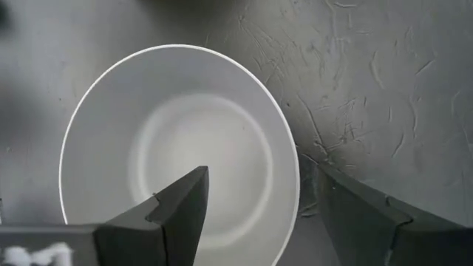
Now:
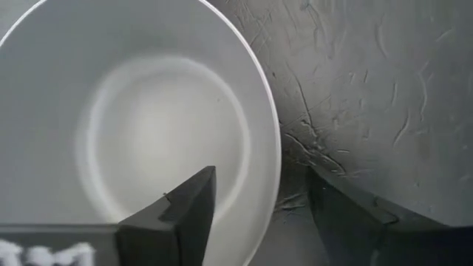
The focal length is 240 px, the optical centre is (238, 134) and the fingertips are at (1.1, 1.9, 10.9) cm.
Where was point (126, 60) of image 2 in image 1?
[169, 98]
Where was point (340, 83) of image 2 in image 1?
[344, 109]
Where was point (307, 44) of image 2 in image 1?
[314, 79]
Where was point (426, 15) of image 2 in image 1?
[410, 51]
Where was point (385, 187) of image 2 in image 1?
[389, 194]
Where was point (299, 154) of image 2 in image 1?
[314, 169]
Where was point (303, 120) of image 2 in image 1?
[315, 141]
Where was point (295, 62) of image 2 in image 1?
[305, 94]
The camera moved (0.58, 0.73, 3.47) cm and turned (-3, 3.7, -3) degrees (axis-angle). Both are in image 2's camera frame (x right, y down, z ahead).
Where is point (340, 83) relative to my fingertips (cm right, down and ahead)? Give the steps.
In image 1: (344, 109)
Lens distortion: small
With the camera's turn undone = (344, 109) rotated by (3, -3.7, 3) degrees = (328, 102)
Parallax in y = 102 − 83 = 19 px
Pixels from centre = 102 − 134 = -32 px
Depth = (focal length × move down − pixels from centre × move ahead) ÷ parallax = (240 × 0.73 − (-32) × 3.47) ÷ 19 = (175.2 − (-111.04)) ÷ 19 = 286.24 ÷ 19 = 15.1 cm
Right of the camera = (x − centre x) × depth ÷ focal length = (340 − 238) × 15.1 ÷ 240 = 6.4 cm
Down from the camera = (y − centre y) × depth ÷ focal length = (83 − 134) × 15.1 ÷ 240 = -3.2 cm
From the fingertips = (right, down, depth) − fingertips = (6.4, -3.2, 15.1) − (1.1, 1.9, 10.9) = (5.3, -5.1, 4.2) cm
Would closing now pinch that exact spot? no
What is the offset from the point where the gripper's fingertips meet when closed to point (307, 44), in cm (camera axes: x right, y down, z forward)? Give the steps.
In image 1: (314, 79)
Lens distortion: small
With the camera's turn undone = (314, 79) rotated by (3, -3.7, 3) degrees = (301, 70)
Parallax in y = 70 − 44 = 26 px
Pixels from centre = 70 − 134 = -64 px
Depth = (focal length × move down − pixels from centre × move ahead) ÷ parallax = (240 × 0.73 − (-64) × 3.47) ÷ 26 = (175.2 − (-222.08)) ÷ 26 = 397.28 ÷ 26 = 15.3 cm
Right of the camera = (x − centre x) × depth ÷ focal length = (307 − 238) × 15.3 ÷ 240 = 4.4 cm
Down from the camera = (y − centre y) × depth ÷ focal length = (44 − 134) × 15.3 ÷ 240 = -5.7 cm
From the fingertips = (right, down, depth) − fingertips = (4.4, -5.7, 15.3) − (1.1, 1.9, 10.9) = (3.3, -7.6, 4.4) cm
Would closing now pinch that exact spot? no
